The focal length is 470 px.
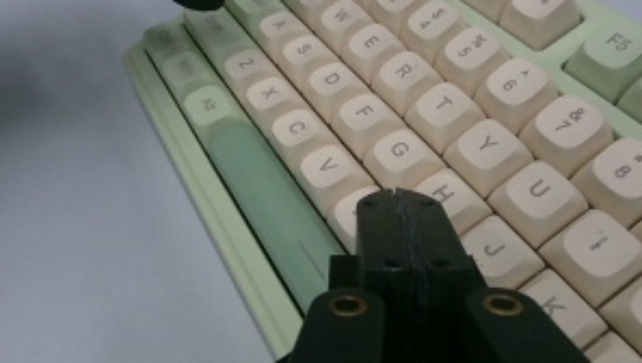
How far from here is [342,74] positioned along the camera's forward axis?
0.154 m

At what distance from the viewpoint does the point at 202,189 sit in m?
0.153

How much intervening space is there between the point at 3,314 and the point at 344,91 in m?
0.142

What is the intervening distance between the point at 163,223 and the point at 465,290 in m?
0.133

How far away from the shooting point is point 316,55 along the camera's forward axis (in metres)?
0.162

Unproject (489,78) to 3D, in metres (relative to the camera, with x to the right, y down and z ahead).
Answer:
(0.049, -0.030, 0.133)

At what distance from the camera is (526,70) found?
13.0 cm

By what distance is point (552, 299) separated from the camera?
99mm

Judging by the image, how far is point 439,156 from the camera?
0.134 metres

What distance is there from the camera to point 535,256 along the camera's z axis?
107mm

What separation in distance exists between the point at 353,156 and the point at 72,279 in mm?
111

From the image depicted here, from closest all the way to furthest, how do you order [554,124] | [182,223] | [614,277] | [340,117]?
[614,277] < [554,124] < [340,117] < [182,223]

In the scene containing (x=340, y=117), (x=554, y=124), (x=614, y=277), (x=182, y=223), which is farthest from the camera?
(x=182, y=223)

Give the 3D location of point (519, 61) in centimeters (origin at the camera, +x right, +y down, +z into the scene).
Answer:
(5.7, -3.4, 13.2)

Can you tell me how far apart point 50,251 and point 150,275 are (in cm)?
4.6

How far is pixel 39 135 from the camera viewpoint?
22.1cm

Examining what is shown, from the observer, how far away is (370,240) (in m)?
0.079

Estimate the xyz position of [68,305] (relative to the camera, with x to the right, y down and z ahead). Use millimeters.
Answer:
(-87, 43, 166)

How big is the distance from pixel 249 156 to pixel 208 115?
0.025 metres

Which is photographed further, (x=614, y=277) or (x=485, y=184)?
(x=485, y=184)

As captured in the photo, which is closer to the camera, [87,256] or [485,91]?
[485,91]

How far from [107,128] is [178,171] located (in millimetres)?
70

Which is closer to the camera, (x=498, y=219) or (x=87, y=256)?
(x=498, y=219)
